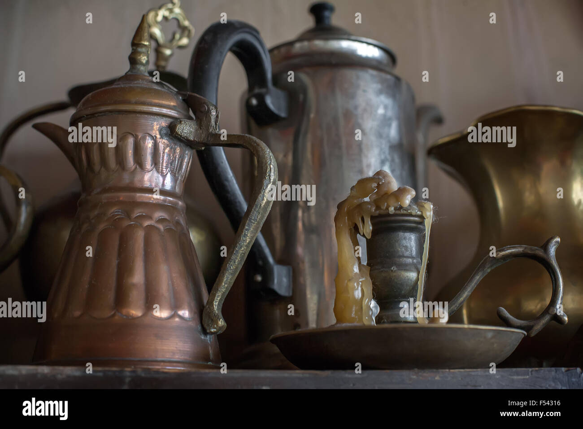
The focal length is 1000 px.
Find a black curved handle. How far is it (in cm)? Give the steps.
Position in the image: (260, 111)
Edge pixels: (225, 23), (263, 291)
Size in pixels = √((263 - 225)² + (291 - 23)²) = 271 px
True size ≈ 17.4 cm
Distance = focal length × true size / size in pixels = 1000 × 17.4 / 271 = 64.2 cm
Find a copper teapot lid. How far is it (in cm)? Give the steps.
Position in the image: (134, 89)
Edge pixels: (70, 119), (161, 81)
Size in pixels = √((161 - 70)² + (119 - 81)²) = 99 px
True size ≈ 5.4 cm
Distance = focal length × true size / size in pixels = 1000 × 5.4 / 99 = 54.5 cm
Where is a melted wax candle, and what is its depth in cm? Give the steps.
Position in the image: (347, 241)
Edge pixels: (344, 322), (386, 172)
Size in pixels = √((386 - 344)² + (322 - 172)²) = 156 px
True size ≈ 8.7 cm
Distance = focal length × true size / size in pixels = 1000 × 8.7 / 156 = 55.8 cm
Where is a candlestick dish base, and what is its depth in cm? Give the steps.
Position in the image: (399, 345)
Edge pixels: (279, 347), (525, 335)
Size in pixels = √((525 - 279)² + (347 - 335)²) = 246 px
True size ≈ 12.1 cm
Distance = focal length × true size / size in pixels = 1000 × 12.1 / 246 = 49.2 cm
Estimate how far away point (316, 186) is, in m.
0.689
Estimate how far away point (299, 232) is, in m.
0.684
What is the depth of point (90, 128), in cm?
55.1
